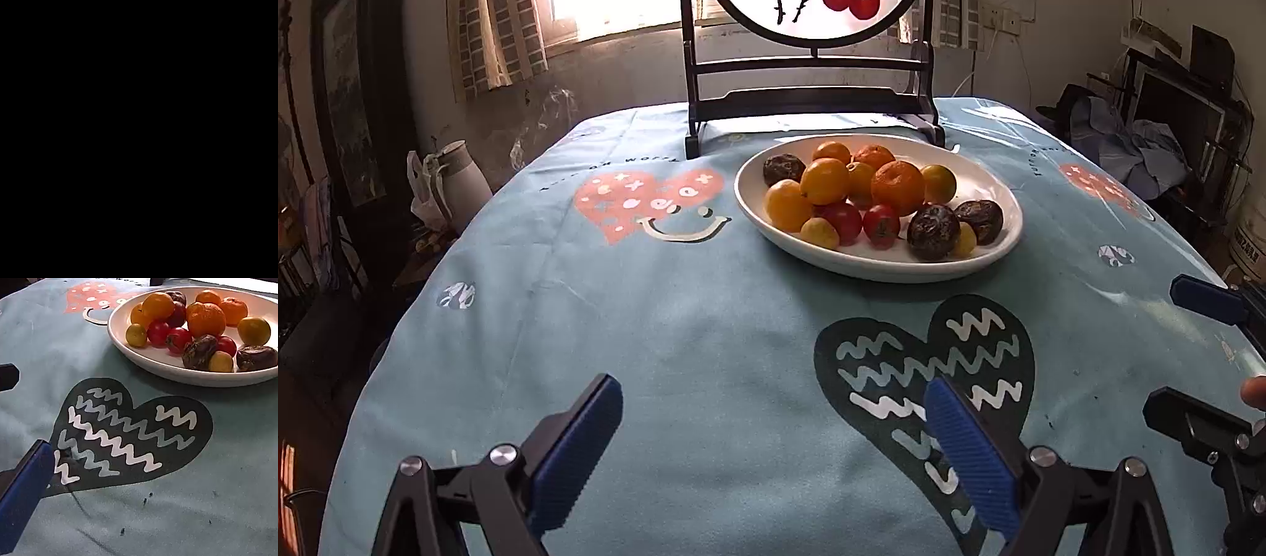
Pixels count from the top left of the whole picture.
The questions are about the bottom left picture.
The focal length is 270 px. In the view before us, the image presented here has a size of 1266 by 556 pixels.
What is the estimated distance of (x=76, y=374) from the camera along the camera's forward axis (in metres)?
0.30

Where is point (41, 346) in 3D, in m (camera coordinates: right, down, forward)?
(-0.134, -0.090, 0.346)

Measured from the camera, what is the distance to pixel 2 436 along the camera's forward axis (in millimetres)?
239

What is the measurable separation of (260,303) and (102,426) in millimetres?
306

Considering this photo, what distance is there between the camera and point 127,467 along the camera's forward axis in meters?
0.21

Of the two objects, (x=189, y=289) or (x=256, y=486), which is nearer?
(x=256, y=486)

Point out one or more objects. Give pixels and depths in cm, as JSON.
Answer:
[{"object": "blue patterned tablecloth", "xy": [262, 451], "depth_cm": 20.2}]

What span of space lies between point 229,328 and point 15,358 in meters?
0.29

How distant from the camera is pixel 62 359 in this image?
1.059ft

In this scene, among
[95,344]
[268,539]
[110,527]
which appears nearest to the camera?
[268,539]

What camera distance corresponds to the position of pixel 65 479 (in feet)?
0.68

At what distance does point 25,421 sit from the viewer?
253mm

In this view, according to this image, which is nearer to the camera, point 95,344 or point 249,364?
point 249,364

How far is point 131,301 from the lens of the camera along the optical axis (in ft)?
1.21

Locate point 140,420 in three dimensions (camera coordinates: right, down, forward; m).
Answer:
(0.001, 0.003, 0.247)

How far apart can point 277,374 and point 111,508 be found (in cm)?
18.9

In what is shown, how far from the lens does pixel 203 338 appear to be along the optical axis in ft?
0.83
